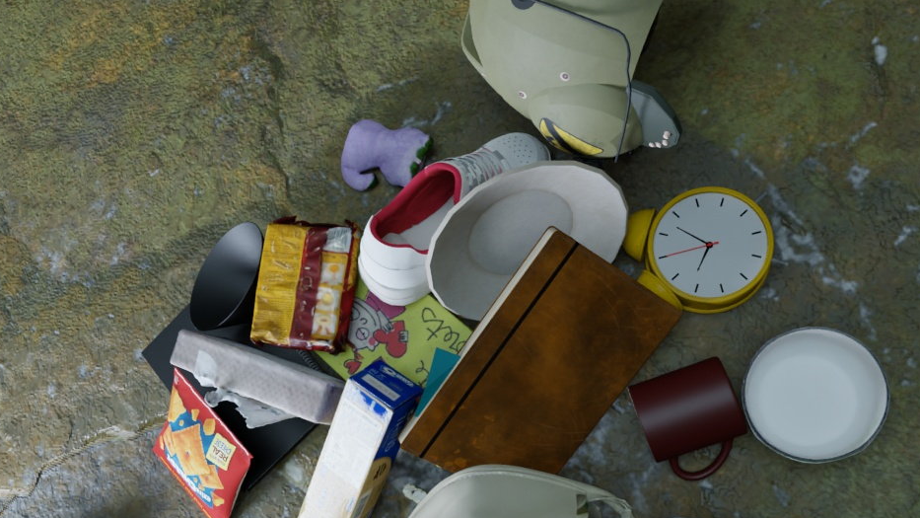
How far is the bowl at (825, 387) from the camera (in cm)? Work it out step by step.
Edge pixels: (742, 395), (889, 395)
Physical size ≈ 12.7 cm
Size in pixels = 889 - 742 = 147 px
Focal length ≈ 900 px
Depth = focal length · physical size / size in pixels = 900 · 12.7 / 147 = 77.8 cm
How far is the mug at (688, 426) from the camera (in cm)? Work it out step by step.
Edge pixels: (672, 370), (711, 474)
Physical size ≈ 10.0 cm
Size in pixels = √((711 - 672)² + (474 - 370)²) = 111 px
Depth = focal length · physical size / size in pixels = 900 · 10.0 / 111 = 81.1 cm
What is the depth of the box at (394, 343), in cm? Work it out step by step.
Edge pixels: (356, 284), (464, 346)
Physical size ≈ 12.3 cm
Size in pixels = √((464 - 356)² + (346 - 284)²) = 125 px
Depth = focal length · physical size / size in pixels = 900 · 12.3 / 125 = 88.6 cm
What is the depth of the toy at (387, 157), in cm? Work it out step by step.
Edge pixels: (341, 155), (426, 155)
Physical size ≈ 9.0 cm
Size in pixels = 426 - 341 = 85 px
Depth = focal length · physical size / size in pixels = 900 · 9.0 / 85 = 95.3 cm
